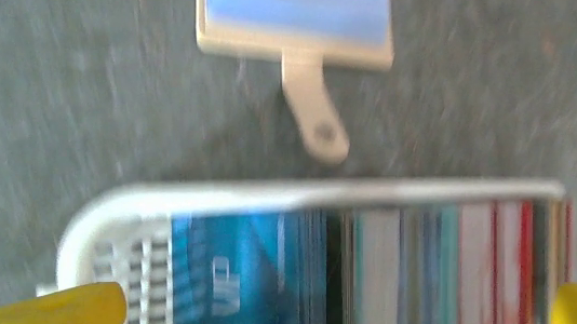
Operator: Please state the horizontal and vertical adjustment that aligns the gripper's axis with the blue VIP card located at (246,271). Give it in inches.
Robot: left by 1.4 inches, down by 1.7 inches
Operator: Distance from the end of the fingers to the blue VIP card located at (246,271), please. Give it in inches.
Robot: 3.2 inches
